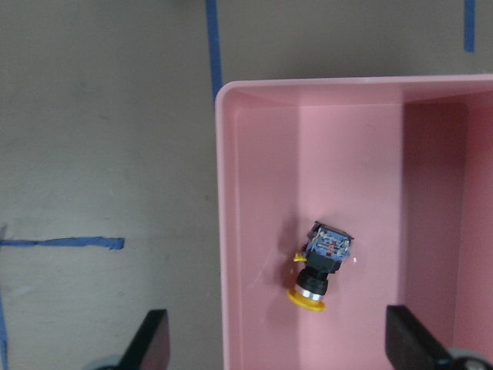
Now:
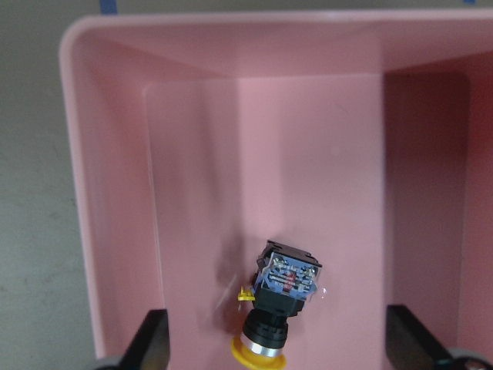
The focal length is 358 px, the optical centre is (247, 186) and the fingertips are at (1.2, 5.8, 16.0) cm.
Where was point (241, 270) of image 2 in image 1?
[295, 241]
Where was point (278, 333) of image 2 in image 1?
[322, 284]
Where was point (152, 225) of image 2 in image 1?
[236, 207]
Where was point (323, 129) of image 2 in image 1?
[358, 143]
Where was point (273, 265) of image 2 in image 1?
[319, 236]
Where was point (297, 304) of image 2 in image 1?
[336, 265]
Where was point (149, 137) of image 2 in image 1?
[238, 146]
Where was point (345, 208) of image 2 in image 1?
[372, 200]
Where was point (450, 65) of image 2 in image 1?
[453, 98]
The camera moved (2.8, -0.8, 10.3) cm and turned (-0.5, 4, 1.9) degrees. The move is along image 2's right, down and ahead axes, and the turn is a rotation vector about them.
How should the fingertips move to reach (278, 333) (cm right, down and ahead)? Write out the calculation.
Match in image 1: (322, 284)
Lens distortion: small
Without the rotation = (322, 284) rotated by (0.5, -4, -1.9) degrees = (299, 277)
Parallax in y = 277 - 333 = -56 px
Pixels from centre = 277 - 186 = 91 px
Depth = (focal length * move down - pixels from centre * move ahead) / parallax = (358 * (-0.8) - 91 * 10.3) / (-56) = (-286.4 - 937.3) / (-56) = -1223.7 / (-56) = 21.9 cm
Right of the camera = (x - centre x) * depth / focal length = (278 - 247) * 21.9 / 358 = 1.9 cm
Down from the camera = (y - centre y) * depth / focal length = (333 - 186) * 21.9 / 358 = 9.0 cm
Offset = (right, down, depth) - fingertips = (1.9, 9.0, 21.9) - (1.2, 5.8, 16.0) = (0.7, 3.2, 5.9) cm
Between the fingers? no
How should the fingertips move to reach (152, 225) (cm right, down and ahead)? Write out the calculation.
Match in image 1: (236, 207)
Lens distortion: small
Without the rotation = (236, 207) rotated by (0.5, -4, -1.9) degrees = (212, 205)
Parallax in x = 212 - 152 = 60 px
Pixels from centre = 212 - 247 = -35 px
Depth = (focal length * move right - pixels from centre * move ahead) / parallax = (358 * 2.8 - (-35) * 10.3) / 60 = (1002.4 - (-360.5)) / 60 = 1362.9 / 60 = 22.7 cm
Right of the camera = (x - centre x) * depth / focal length = (152 - 247) * 22.7 / 358 = -6.0 cm
Down from the camera = (y - centre y) * depth / focal length = (225 - 186) * 22.7 / 358 = 2.5 cm
Offset = (right, down, depth) - fingertips = (-6.0, 2.5, 22.7) - (1.2, 5.8, 16.0) = (-7.2, -3.3, 6.7) cm
Between the fingers? no
